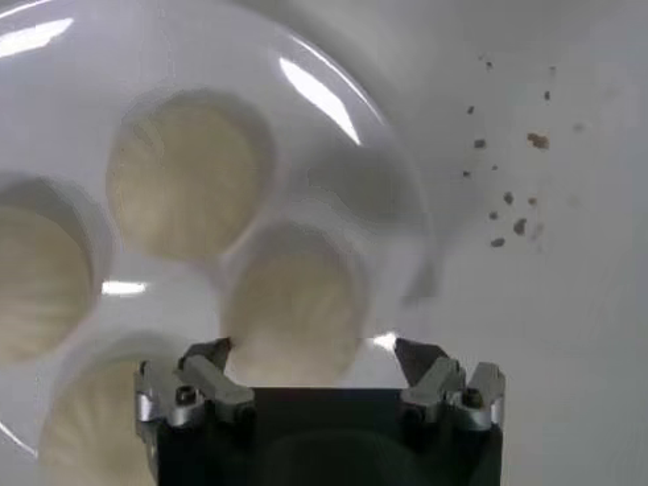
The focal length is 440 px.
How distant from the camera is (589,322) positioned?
0.30m

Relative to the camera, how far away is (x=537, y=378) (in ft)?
0.97

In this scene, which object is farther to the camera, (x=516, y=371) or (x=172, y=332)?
(x=516, y=371)

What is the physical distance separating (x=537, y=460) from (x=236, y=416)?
0.819 ft

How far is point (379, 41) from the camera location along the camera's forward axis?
10.33 inches

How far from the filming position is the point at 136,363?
239 millimetres

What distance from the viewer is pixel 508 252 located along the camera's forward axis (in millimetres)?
287

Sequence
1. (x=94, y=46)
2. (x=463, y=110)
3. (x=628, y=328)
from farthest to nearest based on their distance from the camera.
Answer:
(x=628, y=328), (x=463, y=110), (x=94, y=46)

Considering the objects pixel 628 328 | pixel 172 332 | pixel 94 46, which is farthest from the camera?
pixel 628 328

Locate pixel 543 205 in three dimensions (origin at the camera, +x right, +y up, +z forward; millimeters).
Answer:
(139, 24, 289)

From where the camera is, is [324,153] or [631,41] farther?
[631,41]

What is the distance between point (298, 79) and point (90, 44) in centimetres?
10.9

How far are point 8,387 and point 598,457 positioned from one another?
1.242 ft

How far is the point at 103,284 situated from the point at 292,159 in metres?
0.13

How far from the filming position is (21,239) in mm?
213

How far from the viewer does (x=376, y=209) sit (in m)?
0.26

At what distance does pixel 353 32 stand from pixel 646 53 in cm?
19.4

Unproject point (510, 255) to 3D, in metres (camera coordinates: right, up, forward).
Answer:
(0.118, -0.008, 0.287)

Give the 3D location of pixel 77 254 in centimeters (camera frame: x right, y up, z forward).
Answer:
(-13.4, -0.6, 22.8)

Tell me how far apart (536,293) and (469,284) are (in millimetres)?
48

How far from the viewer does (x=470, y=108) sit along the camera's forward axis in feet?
0.91

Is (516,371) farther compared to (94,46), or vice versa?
(516,371)

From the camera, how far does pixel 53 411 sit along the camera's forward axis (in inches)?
9.17
